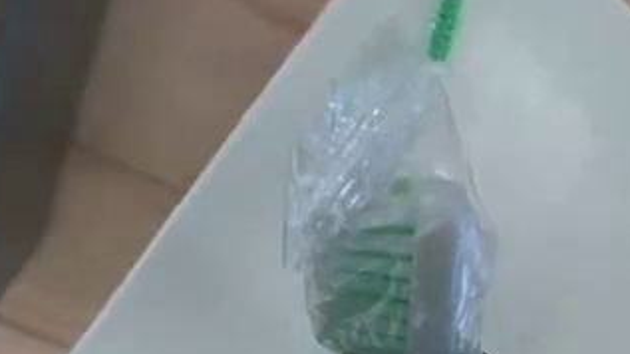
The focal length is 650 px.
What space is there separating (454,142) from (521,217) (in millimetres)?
35

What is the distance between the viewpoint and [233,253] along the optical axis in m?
0.212

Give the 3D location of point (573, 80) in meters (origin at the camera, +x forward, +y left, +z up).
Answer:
(0.198, -0.080, 0.030)

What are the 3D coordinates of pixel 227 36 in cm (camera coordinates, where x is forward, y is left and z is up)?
(20.2, 2.6, 4.2)

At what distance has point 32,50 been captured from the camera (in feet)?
0.655

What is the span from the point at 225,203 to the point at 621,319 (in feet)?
0.470

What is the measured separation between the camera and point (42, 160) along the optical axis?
0.685ft

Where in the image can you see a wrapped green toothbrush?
(400, 265)

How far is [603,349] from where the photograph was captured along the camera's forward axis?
221mm

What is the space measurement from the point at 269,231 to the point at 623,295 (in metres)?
0.124

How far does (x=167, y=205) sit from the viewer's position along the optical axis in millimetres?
214

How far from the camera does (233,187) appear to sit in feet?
0.683

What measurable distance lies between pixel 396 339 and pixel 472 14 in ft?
0.423

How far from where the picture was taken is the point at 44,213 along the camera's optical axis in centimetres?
21.4

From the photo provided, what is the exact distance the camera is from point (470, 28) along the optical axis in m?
0.195
